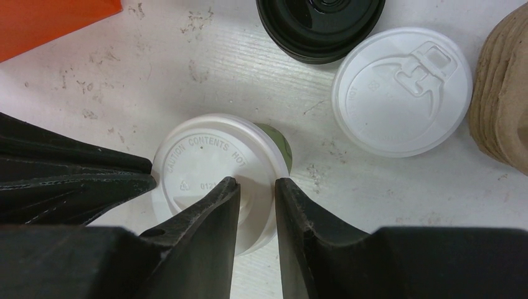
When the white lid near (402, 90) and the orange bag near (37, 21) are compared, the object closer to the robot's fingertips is the white lid.
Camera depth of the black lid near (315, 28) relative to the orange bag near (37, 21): closer.
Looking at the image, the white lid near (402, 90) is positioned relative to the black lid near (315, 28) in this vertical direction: down.
